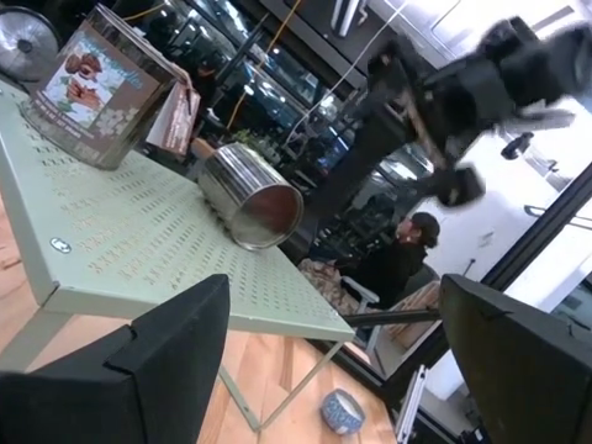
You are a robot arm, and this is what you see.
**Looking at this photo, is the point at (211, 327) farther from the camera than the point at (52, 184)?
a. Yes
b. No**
b

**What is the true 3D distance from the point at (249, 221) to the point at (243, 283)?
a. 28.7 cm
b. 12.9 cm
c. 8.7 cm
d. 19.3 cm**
c

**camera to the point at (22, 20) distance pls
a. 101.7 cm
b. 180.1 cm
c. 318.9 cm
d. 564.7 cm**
c

